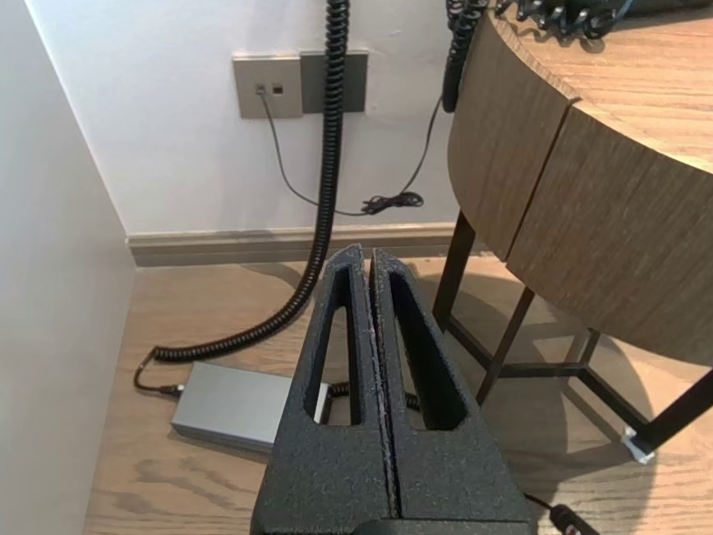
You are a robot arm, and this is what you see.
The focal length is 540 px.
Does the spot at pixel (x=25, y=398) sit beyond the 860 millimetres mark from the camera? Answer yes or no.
No.
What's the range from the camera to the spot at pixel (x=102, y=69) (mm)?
636 millimetres.
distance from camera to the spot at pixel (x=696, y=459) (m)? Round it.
0.77 metres.
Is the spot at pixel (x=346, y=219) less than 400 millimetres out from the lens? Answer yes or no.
No.
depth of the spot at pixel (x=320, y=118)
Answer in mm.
734 millimetres.
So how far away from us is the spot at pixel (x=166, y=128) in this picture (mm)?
716 millimetres.
